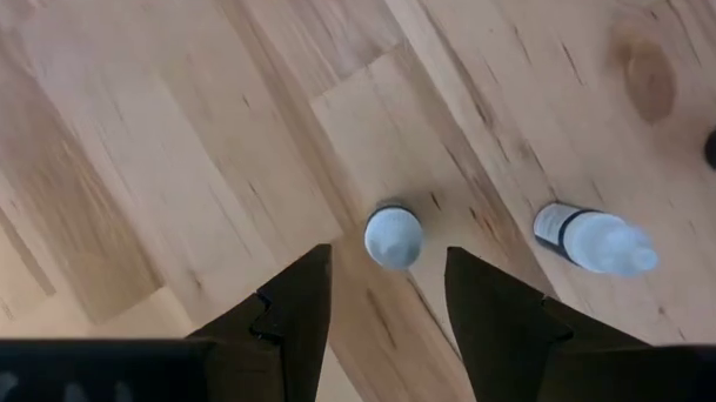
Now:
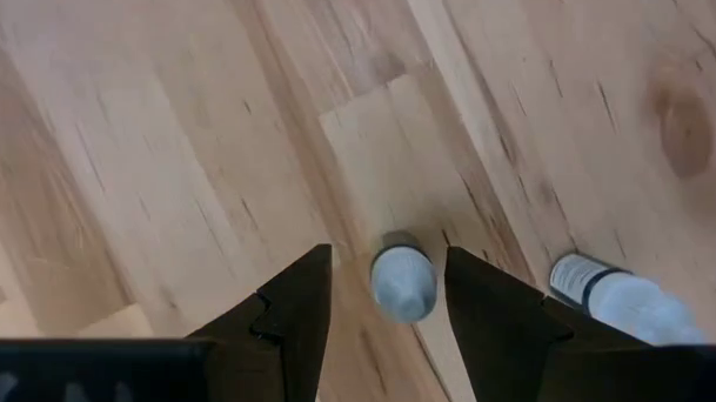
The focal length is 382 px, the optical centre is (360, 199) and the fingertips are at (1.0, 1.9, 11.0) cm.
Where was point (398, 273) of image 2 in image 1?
[389, 228]
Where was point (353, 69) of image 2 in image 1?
[335, 56]
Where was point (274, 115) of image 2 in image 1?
[271, 107]
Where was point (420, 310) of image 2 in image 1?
[409, 256]
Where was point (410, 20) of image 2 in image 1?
[382, 5]
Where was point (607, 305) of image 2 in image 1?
[577, 239]
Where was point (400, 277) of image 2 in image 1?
[390, 232]
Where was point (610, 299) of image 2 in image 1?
[580, 234]
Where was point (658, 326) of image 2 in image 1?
[617, 250]
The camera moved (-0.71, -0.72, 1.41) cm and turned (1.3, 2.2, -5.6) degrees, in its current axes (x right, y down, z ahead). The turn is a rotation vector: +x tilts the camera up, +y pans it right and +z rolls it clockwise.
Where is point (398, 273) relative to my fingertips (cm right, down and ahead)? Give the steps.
In image 1: (389, 228)
Lens distortion: small
Corrected for the turn = (389, 228) rotated by (-1.3, -2.2, 5.6) degrees = (371, 239)
Shift in y = 239 − 273 = -34 px
Pixels from centre = 239 − 199 = 40 px
Depth = (focal length × move down − pixels from centre × move ahead) / shift = (382 × (-0.72) − 40 × 1.41) / (-34) = (-275.04 − 56.4) / (-34) = -331.44 / (-34) = 9.7 cm
Right of the camera = (x − centre x) × depth / focal length = (398 − 360) × 9.7 / 382 = 1.0 cm
Down from the camera = (y − centre y) × depth / focal length = (273 − 199) × 9.7 / 382 = 1.9 cm
From the fingertips = (right, down, depth) − fingertips = (1.0, 1.9, 9.7) − (1.0, 1.9, 11.0) = (0.0, 0.0, -1.3) cm
Between the fingers? yes
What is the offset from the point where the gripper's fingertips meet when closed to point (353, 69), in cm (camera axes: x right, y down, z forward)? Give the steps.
In image 1: (335, 56)
Lens distortion: small
Corrected for the turn = (335, 56) rotated by (-1.3, -2.2, 5.6) degrees = (334, 63)
Shift in x = 334 − 353 = -19 px
Pixels from centre = 334 − 360 = -26 px
Depth = (focal length × move right − pixels from centre × move ahead) / shift = (382 × (-0.71) − (-26) × 1.41) / (-19) = (-271.22 − (-36.66)) / (-19) = -234.56 / (-19) = 12.3 cm
Right of the camera = (x − centre x) × depth / focal length = (353 − 360) × 12.3 / 382 = -0.2 cm
Down from the camera = (y − centre y) × depth / focal length = (69 − 199) × 12.3 / 382 = -4.2 cm
From the fingertips = (right, down, depth) − fingertips = (-0.2, -4.2, 12.3) − (1.0, 1.9, 11.0) = (-1.2, -6.1, 1.3) cm
Between the fingers? no
